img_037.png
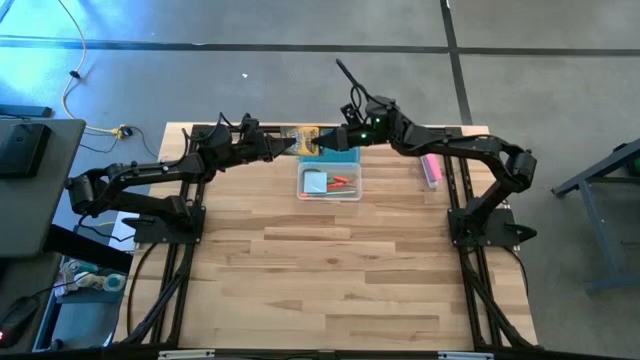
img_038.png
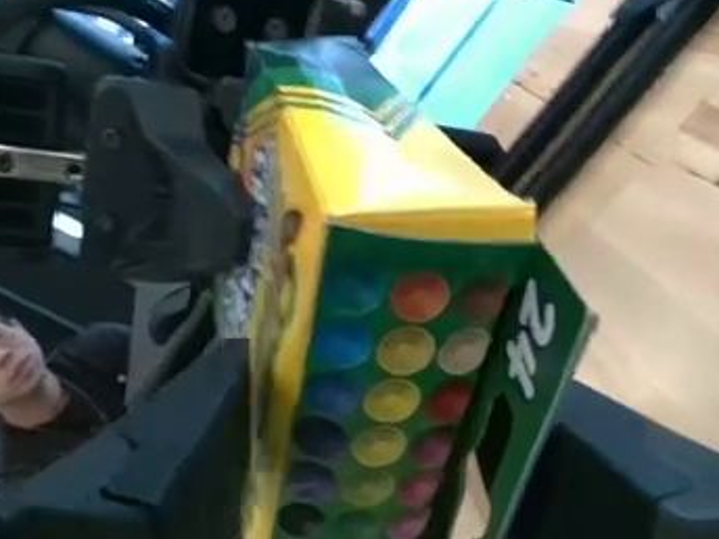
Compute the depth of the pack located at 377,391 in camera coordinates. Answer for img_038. Somewhere near 8.8 cm.
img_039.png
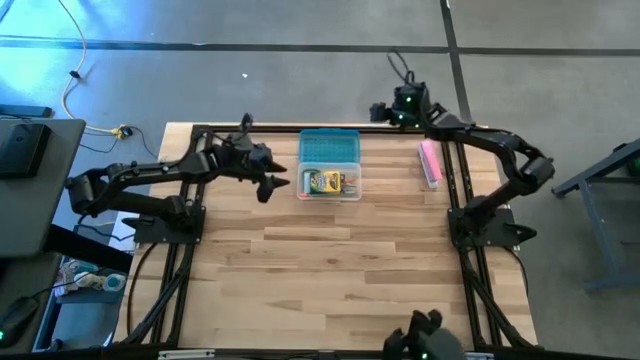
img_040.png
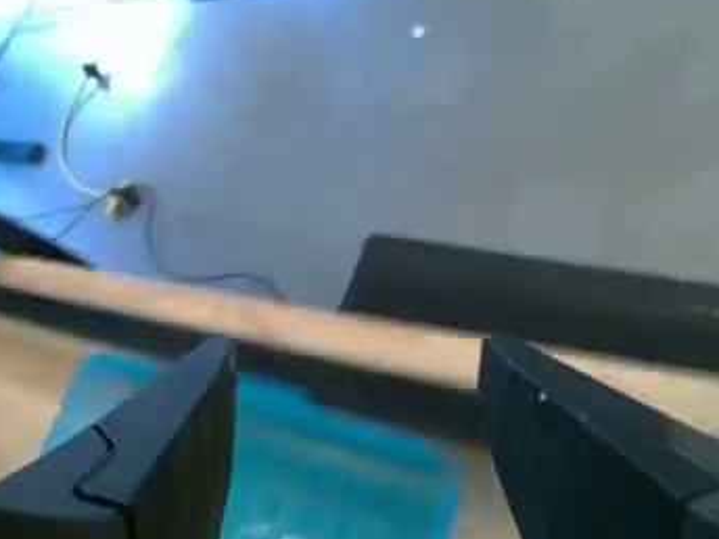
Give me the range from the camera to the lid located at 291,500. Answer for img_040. About 29.6 cm.
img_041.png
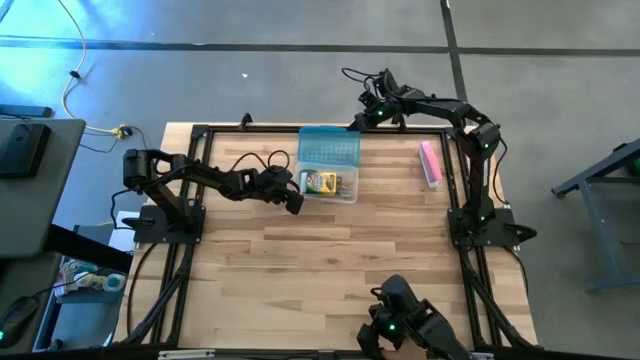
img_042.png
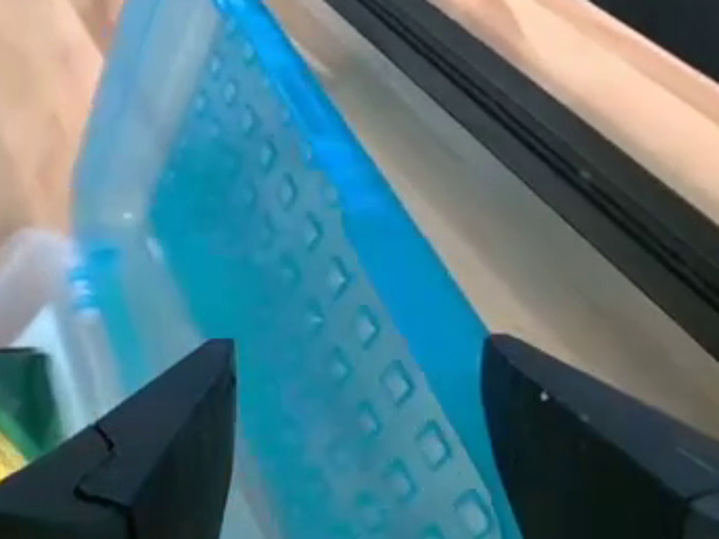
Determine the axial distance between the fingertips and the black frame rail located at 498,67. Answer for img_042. About 10.3 cm along the axis.
